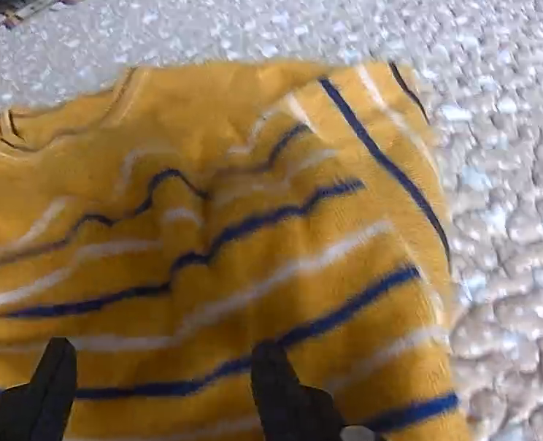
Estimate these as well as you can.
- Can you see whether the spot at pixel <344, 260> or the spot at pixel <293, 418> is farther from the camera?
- the spot at pixel <344, 260>
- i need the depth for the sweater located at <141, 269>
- 164 mm
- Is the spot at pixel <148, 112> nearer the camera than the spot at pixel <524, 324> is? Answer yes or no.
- no
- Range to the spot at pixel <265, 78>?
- 261 mm
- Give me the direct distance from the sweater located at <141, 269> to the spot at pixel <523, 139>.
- 216 mm
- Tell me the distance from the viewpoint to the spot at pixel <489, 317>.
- 163 mm
